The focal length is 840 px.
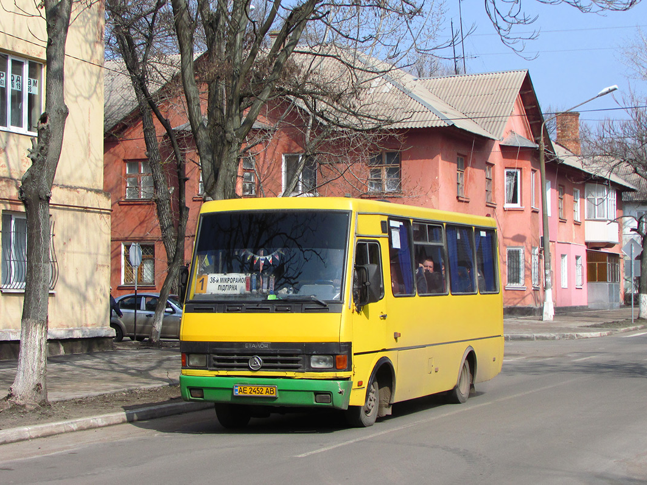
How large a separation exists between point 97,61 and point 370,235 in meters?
12.2

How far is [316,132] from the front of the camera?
2369 centimetres

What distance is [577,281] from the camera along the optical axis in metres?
45.3

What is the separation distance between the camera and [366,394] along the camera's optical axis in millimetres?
9499

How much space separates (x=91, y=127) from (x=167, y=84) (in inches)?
83.4

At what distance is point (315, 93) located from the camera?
14710 mm

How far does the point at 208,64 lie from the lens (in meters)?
13.7

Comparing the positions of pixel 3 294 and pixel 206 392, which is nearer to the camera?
pixel 206 392

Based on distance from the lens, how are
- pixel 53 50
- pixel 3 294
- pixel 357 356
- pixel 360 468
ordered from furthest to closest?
pixel 3 294 → pixel 53 50 → pixel 357 356 → pixel 360 468

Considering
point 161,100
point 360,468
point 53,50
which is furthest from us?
point 161,100

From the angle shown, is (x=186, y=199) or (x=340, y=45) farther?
(x=186, y=199)

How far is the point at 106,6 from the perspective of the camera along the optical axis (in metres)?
19.7

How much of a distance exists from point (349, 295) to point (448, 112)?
89.1 ft

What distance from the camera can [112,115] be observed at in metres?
34.9

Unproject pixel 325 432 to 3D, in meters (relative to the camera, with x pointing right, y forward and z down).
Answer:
(0.02, 9.65, 2.18)

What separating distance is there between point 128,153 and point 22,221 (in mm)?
17992

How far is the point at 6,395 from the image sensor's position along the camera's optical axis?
10881 millimetres

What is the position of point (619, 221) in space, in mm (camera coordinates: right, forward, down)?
(18776, 53479, -1314)

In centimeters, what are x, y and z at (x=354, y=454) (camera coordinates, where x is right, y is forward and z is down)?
(30, 807, 204)

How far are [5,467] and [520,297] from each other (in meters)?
31.7

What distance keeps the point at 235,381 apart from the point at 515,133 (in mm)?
31621

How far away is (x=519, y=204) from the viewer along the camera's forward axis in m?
38.2

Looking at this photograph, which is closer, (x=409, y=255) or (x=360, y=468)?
(x=360, y=468)
